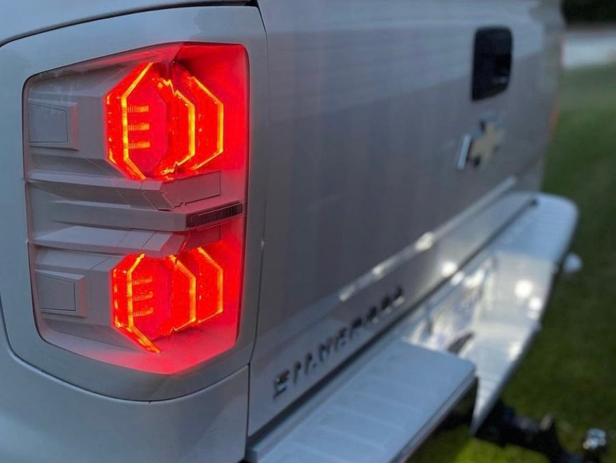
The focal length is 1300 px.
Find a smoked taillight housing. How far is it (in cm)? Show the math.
Location: (141, 204)
Endpoints: (132, 366), (149, 49)
Size in pixels = √((149 - 132)² + (366 - 49)²) = 317 px
Real size ≈ 36.4 cm
Depth = focal length × real size / size in pixels = 1300 × 36.4 / 317 = 149.3 cm
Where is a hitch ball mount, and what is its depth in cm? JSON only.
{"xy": [550, 444], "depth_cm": 236.2}
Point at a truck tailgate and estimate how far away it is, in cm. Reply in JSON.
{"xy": [385, 126], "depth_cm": 183.1}
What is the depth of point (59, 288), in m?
1.517
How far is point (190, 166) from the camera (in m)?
1.496
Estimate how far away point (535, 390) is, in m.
3.102
